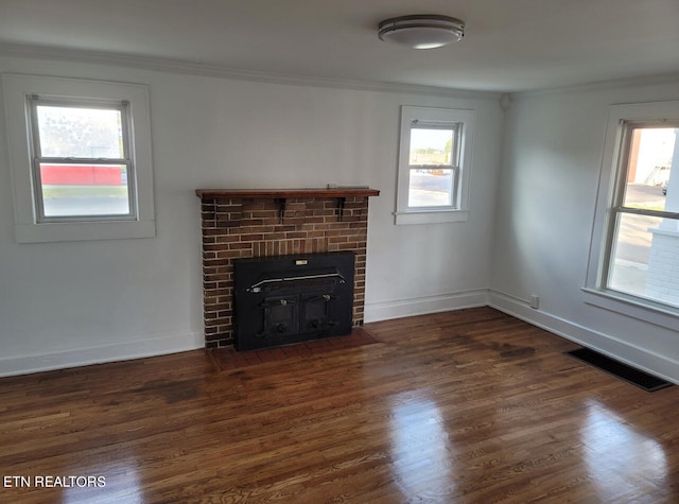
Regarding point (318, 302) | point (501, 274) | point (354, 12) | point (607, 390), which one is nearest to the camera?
point (354, 12)

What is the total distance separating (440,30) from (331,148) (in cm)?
220

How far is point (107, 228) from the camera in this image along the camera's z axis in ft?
12.1

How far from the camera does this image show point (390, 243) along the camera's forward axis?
4.87m

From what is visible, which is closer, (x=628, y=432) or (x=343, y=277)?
(x=628, y=432)

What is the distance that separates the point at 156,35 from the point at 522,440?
10.5ft

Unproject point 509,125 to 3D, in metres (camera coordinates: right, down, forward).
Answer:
(1.81, -1.34, 5.12)

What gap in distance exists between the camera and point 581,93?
4.28 meters

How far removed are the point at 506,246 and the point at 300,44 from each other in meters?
3.40

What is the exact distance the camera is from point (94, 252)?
3.68 m

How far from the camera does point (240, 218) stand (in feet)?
13.2

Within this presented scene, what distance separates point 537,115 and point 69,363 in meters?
4.72

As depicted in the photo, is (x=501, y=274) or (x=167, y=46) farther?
(x=501, y=274)

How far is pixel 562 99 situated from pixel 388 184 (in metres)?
1.77

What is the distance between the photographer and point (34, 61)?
3.30 m

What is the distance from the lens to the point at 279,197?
4.02m

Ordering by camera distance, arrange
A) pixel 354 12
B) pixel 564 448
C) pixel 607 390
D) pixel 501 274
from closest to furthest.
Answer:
pixel 354 12 < pixel 564 448 < pixel 607 390 < pixel 501 274

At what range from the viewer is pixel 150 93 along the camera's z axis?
366cm

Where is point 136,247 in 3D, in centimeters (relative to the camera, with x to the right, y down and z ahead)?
(-160, -3, 381)

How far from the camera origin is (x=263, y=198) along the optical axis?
13.3ft

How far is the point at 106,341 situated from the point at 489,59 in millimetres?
3516

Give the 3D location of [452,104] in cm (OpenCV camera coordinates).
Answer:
(114, -149, 487)
